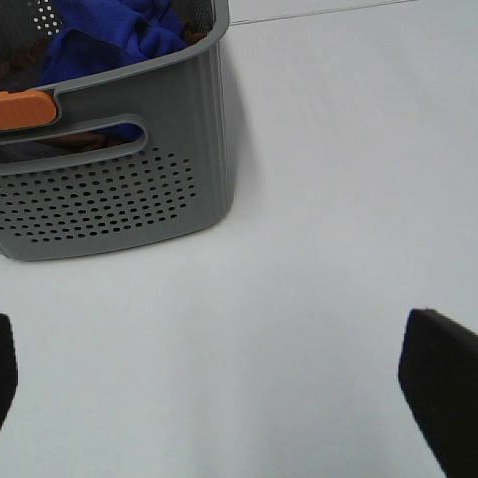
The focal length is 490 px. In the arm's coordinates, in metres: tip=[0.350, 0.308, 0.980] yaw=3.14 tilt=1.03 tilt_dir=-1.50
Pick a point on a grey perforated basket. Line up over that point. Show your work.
Grey perforated basket: at (90, 198)
Going straight down, the gripper lands: below the image
Offset right in the image ≈ -0.111 m
Offset up in the image ≈ 0.202 m
Image right, in the arm's axes = (cos(yaw), sin(yaw)) = (cos(3.14), sin(3.14)) = (-1.000, 0.002)
Image up, in the arm's axes = (-sin(yaw), cos(yaw)) = (-0.002, -1.000)
Move = offset right * image right + offset up * image up = -0.111 * (-1.000, 0.002) + 0.202 * (-0.002, -1.000) = (0.111, -0.202) m
Target = tip + move = (0.350, 0.308) + (0.111, -0.202) = (0.461, 0.106) m
Length of the move = sqrt(0.111^2 + (-0.202)^2) = 0.230 m
Lined up before moving (within 0.02 m)? 0.230 >= 0.02, so no
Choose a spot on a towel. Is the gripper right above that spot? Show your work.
Towel: at (115, 34)
Going straight down, the gripper lands: below the image
Offset right in the image ≈ -0.109 m
Offset up in the image ≈ 0.399 m
Image right, in the arm's axes = (cos(yaw), sin(yaw)) = (cos(3.14), sin(3.14)) = (-1.000, 0.002)
Image up, in the arm's axes = (-sin(yaw), cos(yaw)) = (-0.002, -1.000)
Move = offset right * image right + offset up * image up = -0.109 * (-1.000, 0.002) + 0.399 * (-0.002, -1.000) = (0.108, -0.399) m
Target = tip + move = (0.350, 0.308) + (0.108, -0.399) = (0.458, -0.091) m
Length of the move = sqrt(0.108^2 + (-0.399)^2) = 0.413 m
Lined up (within 0.02 m)? 0.413 >= 0.02, so no
